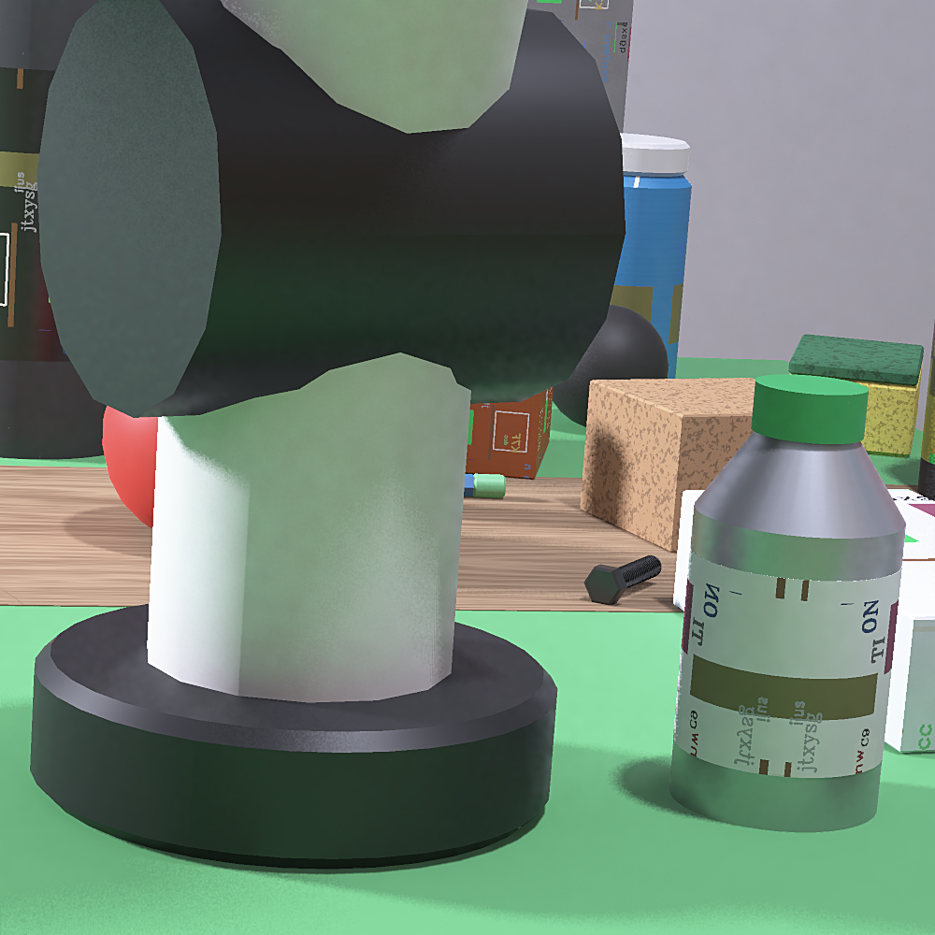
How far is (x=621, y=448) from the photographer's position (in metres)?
1.099

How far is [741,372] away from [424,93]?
2.689 feet

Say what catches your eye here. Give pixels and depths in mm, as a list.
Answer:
- bolt (620, 579): 982 mm

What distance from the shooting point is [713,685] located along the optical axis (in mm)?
759

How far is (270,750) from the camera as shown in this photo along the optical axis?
69.4cm

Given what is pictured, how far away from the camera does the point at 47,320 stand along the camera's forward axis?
3.754ft

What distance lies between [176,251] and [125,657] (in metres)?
0.122

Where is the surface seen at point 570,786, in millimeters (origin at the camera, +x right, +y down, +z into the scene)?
(28, 87, 783)

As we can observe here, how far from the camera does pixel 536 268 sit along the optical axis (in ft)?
2.340

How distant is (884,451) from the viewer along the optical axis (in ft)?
4.228

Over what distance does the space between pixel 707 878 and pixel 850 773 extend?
0.207ft

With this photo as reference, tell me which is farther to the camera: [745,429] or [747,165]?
[747,165]

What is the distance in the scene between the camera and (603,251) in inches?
28.42

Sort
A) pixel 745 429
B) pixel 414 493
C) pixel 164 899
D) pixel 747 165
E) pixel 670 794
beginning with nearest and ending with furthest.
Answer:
pixel 164 899
pixel 414 493
pixel 670 794
pixel 745 429
pixel 747 165

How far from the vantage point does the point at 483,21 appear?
0.688m

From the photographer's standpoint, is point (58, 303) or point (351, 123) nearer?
point (351, 123)

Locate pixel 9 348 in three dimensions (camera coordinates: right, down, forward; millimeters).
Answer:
(-182, -47, 1145)

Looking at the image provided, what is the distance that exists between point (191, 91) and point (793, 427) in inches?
7.31
